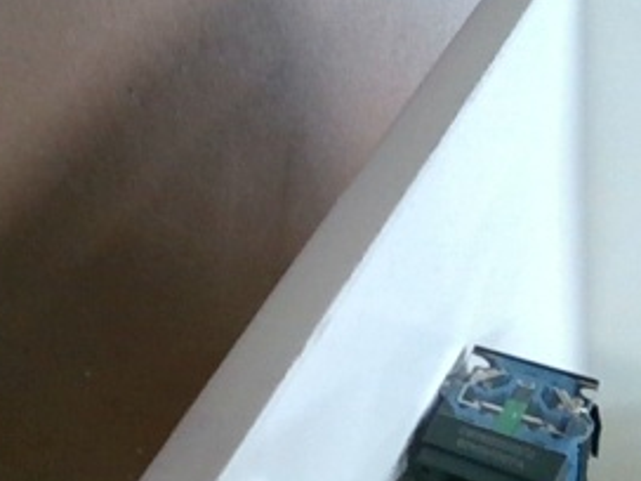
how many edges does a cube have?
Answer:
A cube has 12 edges.
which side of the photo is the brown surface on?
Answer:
The brown surface is on the left.
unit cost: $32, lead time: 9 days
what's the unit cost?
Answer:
The unit cost is $32.
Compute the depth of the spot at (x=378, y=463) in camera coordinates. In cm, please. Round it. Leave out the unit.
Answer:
21
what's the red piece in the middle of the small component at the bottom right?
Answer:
That piece is green, not red.
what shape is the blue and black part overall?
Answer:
It's roughly boxy.
